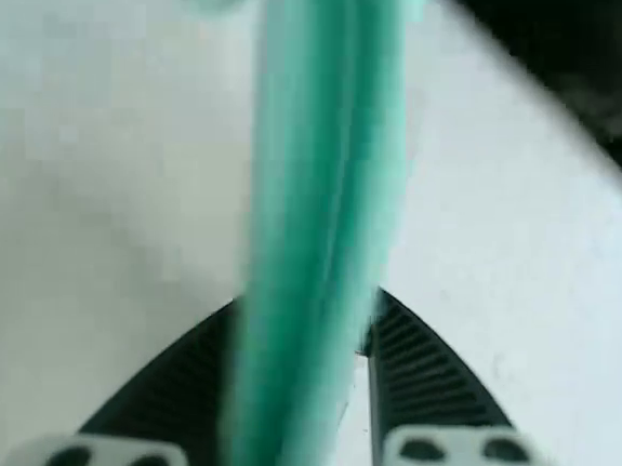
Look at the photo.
[request] Is the point at (x=505, y=349) in excess of 14 cm from the lens?
[reply] Yes
[request] How far back from the lens is the point at (x=449, y=150)? Answer in cm. A rough figure will do. Digits only.
[reply] 35
[request] How far is the point at (x=83, y=23) from the point at (x=599, y=170)? Answer in cm. A rough figure will do. Digits only.
[reply] 41
[request] Is the distance from the camera to the point at (x=599, y=170) smaller than the distance from the camera to the point at (x=83, y=23)?
[reply] No
[request] Work out how far the point at (x=505, y=75) is from the camera's viewpoint. Answer in cm. A rough figure will do. Digits only.
[reply] 41
[request] the depth at the point at (x=127, y=328)? Answer in cm. A rough figure will do. Digits only.
[reply] 22
